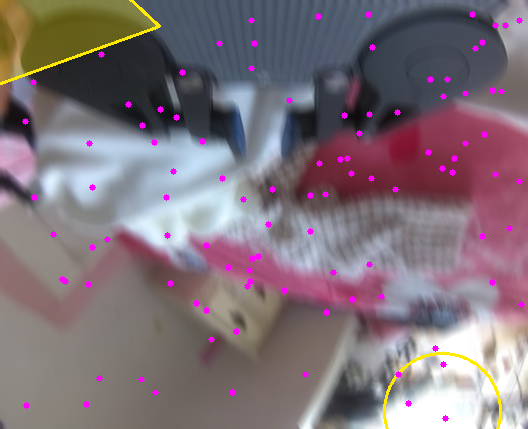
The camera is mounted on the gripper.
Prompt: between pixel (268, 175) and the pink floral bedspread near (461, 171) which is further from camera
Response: pixel (268, 175)

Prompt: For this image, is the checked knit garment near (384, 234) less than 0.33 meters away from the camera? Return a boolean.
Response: true

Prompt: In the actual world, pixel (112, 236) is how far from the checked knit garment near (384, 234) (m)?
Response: 0.977 meters

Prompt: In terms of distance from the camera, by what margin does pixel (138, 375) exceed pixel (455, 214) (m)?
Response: 0.797 meters

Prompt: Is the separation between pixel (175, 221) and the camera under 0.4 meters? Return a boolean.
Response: true

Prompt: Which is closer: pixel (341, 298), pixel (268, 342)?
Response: pixel (341, 298)

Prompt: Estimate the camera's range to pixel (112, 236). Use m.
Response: 0.872 meters

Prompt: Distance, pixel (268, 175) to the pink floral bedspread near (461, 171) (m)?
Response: 0.196 meters

